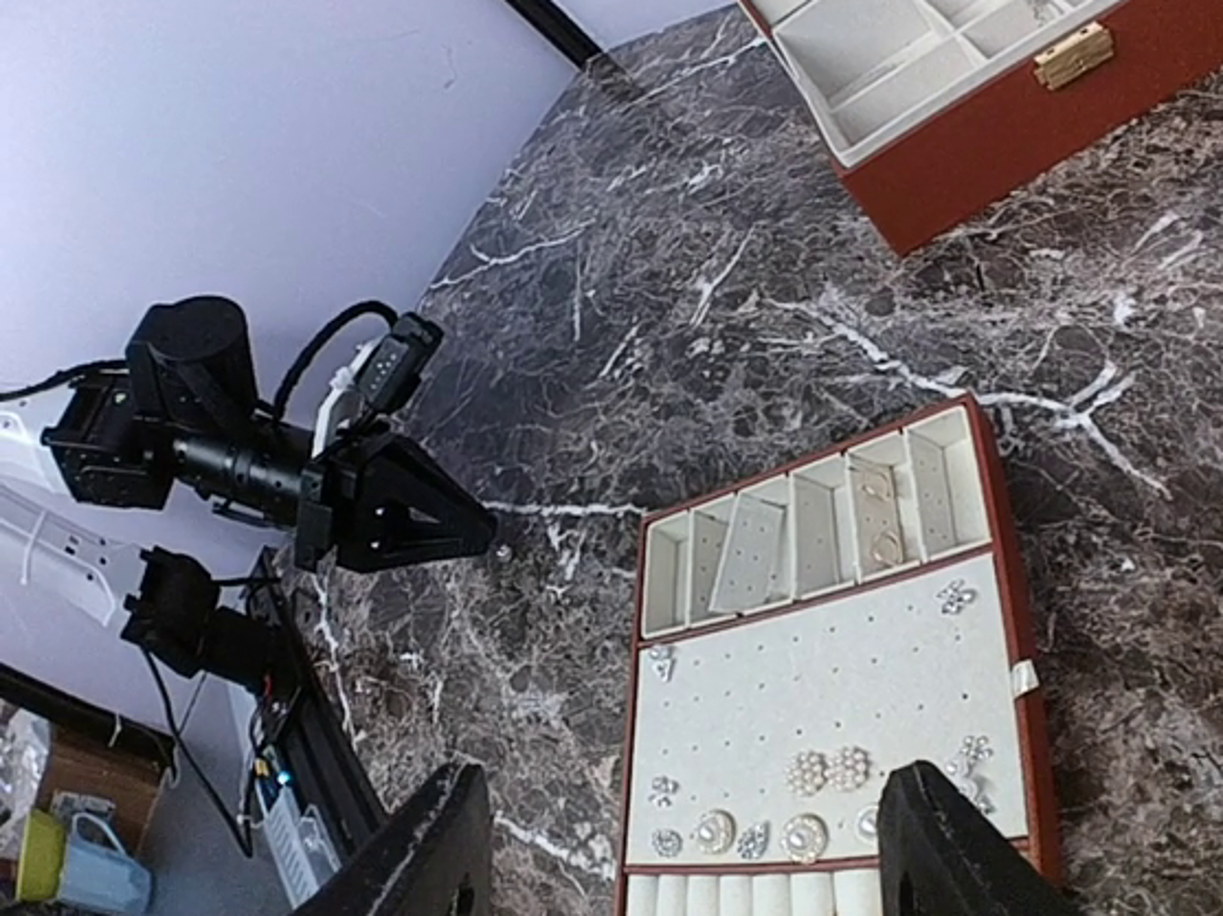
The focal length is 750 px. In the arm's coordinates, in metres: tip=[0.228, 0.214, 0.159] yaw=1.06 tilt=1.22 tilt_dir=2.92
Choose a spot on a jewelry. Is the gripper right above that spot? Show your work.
Jewelry: pixel (802, 838)
Spot straight below the gripper: (1001, 845)
Gap right in the picture ~ -0.055 m
Gap up in the picture ~ 0.010 m
Picture right, in the arm's axes = (cos(yaw), sin(yaw)) = (cos(1.06), sin(1.06)) = (0.489, 0.872)
Picture up, in the arm's axes = (-sin(yaw), cos(yaw)) = (-0.872, 0.489)
Move = gap right * picture right + gap up * picture up = -0.055 * (0.489, 0.872) + 0.010 * (-0.872, 0.489) = (-0.036, -0.043) m
Goal = tip + move = (0.228, 0.214) + (-0.036, -0.043) = (0.192, 0.171) m
Length of the move = sqrt((-0.036)**2 + (-0.043)**2) = 0.056 m
Lined up (within 0.02 m)? 0.056 >= 0.02, so no
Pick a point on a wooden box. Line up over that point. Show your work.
Wooden box: pixel (831, 607)
Spot straight below the gripper: (1001, 845)
Gap right in the picture ~ -0.039 m
Gap up in the picture ~ 0.087 m
Picture right, in the arm's axes = (cos(yaw), sin(yaw)) = (cos(1.06), sin(1.06)) = (0.489, 0.872)
Picture up, in the arm's axes = (-sin(yaw), cos(yaw)) = (-0.872, 0.489)
Move = gap right * picture right + gap up * picture up = -0.039 * (0.489, 0.872) + 0.087 * (-0.872, 0.489) = (-0.095, 0.009) m
Goal = tip + move = (0.228, 0.214) + (-0.095, 0.009) = (0.133, 0.223) m
Length of the move = sqrt((-0.095)**2 + 0.009**2) = 0.095 m
Lined up already (within 0.02 m)? 0.095 >= 0.02, so no
